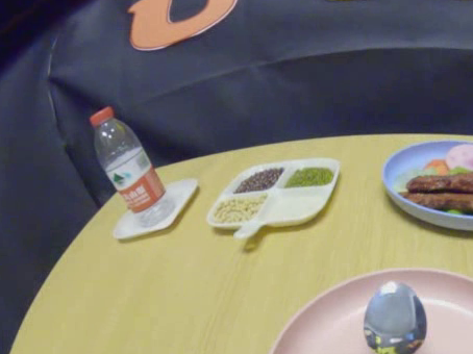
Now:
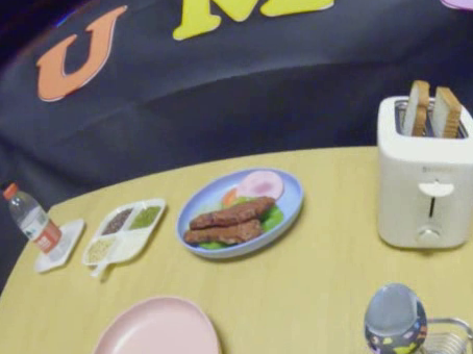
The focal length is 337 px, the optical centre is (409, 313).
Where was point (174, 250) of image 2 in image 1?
[378, 215]
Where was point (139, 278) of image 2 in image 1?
[323, 247]
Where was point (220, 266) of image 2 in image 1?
[464, 240]
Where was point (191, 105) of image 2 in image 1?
[341, 70]
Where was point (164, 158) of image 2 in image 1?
[293, 129]
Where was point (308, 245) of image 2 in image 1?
out of view
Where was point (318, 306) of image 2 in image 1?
out of view
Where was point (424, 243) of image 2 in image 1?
out of view
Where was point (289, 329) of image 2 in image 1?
out of view
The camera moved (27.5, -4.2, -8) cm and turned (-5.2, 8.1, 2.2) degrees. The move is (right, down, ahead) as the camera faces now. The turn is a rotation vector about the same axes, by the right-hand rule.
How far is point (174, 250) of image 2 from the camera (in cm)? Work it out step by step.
In image 1: (378, 215)
Lens distortion: too large to triangulate
Depth ≈ 42.1 cm
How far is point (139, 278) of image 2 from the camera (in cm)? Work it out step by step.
In image 1: (323, 247)
Lens distortion: too large to triangulate
Depth ≈ 38.4 cm
